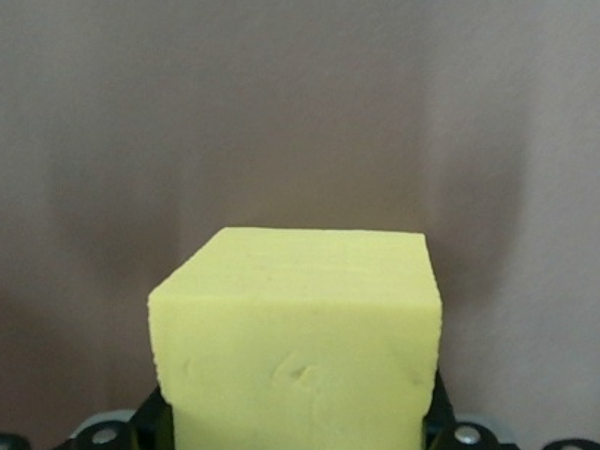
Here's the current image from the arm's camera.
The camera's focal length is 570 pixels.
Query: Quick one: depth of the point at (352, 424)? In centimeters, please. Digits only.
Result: 12.5
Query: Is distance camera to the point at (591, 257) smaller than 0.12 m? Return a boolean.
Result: False
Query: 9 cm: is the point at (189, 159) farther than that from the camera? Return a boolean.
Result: True
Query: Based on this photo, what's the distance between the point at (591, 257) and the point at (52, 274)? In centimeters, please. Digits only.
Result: 17.2
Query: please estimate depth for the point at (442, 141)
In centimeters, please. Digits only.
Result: 16.5
